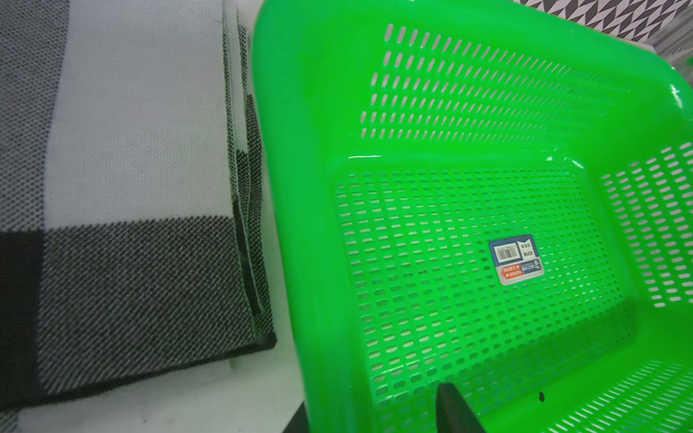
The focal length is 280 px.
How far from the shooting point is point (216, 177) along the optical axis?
0.519ft

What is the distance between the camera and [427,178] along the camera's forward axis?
0.238 meters

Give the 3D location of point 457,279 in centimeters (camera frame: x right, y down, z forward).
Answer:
(8.8, 4.7, 21.4)

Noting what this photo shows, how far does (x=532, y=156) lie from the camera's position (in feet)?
0.944

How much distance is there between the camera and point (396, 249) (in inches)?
8.14

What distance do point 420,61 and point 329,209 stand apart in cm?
11.8

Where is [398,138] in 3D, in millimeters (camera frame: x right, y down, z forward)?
(41, -56, 215)

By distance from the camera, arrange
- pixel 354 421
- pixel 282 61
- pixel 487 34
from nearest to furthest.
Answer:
pixel 354 421, pixel 282 61, pixel 487 34

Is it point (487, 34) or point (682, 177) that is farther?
point (682, 177)

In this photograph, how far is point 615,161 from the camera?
0.281m

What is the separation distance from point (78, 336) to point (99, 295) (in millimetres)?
16

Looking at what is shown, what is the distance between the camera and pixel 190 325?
0.134m

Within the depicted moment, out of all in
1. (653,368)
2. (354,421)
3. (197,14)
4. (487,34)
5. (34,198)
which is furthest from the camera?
(653,368)

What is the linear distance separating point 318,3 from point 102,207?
13.1cm

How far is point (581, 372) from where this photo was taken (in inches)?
8.61

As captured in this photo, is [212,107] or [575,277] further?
[575,277]

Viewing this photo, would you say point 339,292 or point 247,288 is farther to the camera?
point 247,288

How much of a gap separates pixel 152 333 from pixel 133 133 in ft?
0.319

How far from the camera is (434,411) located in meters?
0.176

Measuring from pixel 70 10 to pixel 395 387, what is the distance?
274 millimetres

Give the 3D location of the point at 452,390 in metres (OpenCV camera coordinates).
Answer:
(0.032, 0.049, 0.081)

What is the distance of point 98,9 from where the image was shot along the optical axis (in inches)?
6.52

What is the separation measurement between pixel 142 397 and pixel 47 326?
0.049 meters
